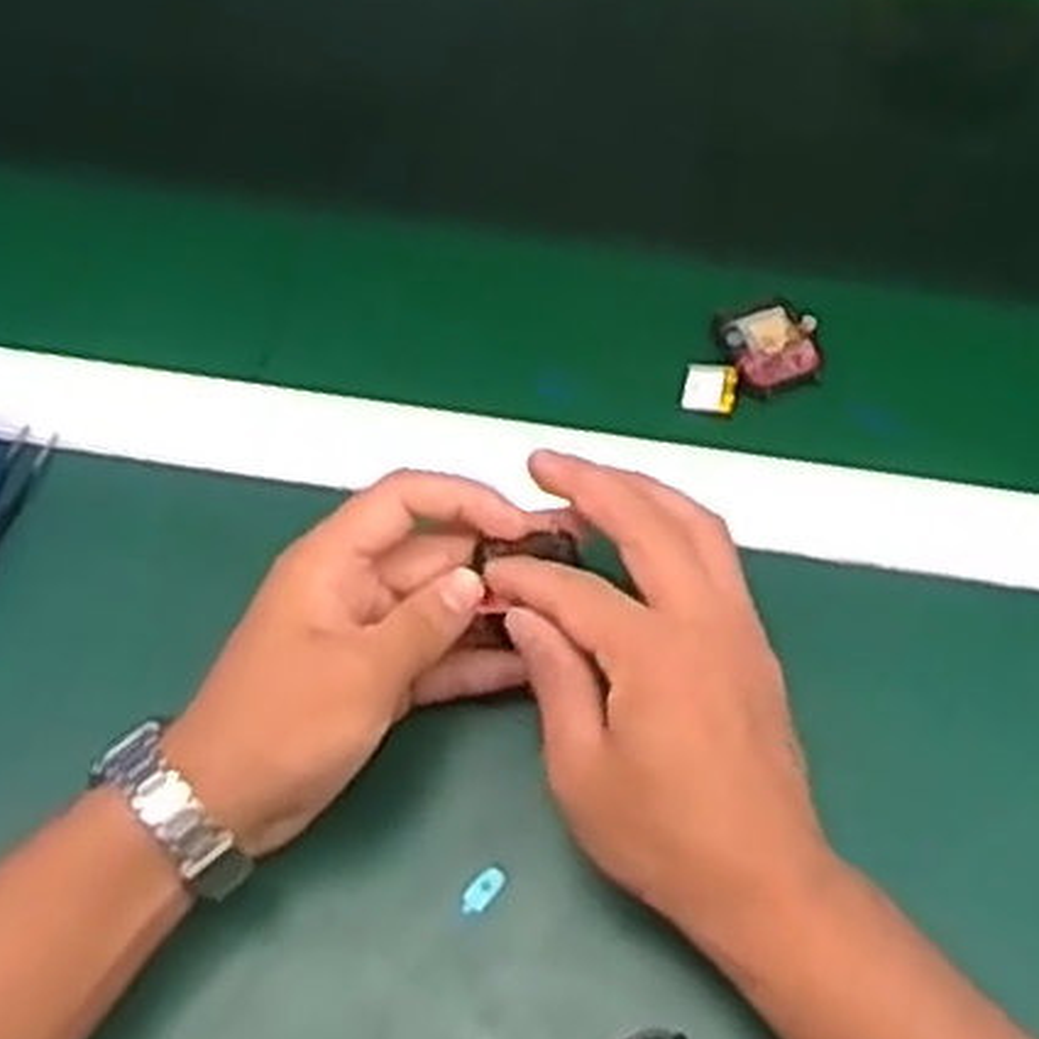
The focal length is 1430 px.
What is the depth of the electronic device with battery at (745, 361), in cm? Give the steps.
Endpoints: (680, 390), (824, 353)
Physical size ~ 6.2 cm
Apparent size = sqrt((824 - 680)**2 + (390 - 353)**2) = 149 px
Distance = focal length * physical size / apparent size = 1430 * 6.2 / 149 = 59.5 cm
